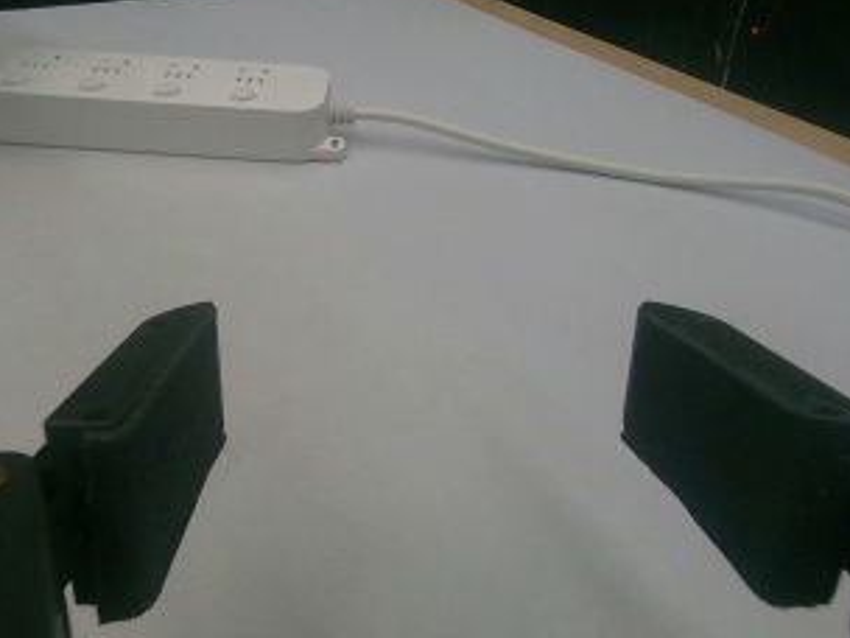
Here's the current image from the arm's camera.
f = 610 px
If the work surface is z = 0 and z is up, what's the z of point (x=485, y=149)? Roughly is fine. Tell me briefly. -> It's 0 mm up.
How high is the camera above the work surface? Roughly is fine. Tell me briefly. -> It's 169 mm up.
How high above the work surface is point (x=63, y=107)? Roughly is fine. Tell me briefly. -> It's 23 mm up.
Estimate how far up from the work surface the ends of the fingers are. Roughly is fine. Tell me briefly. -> The drop is 91 mm.
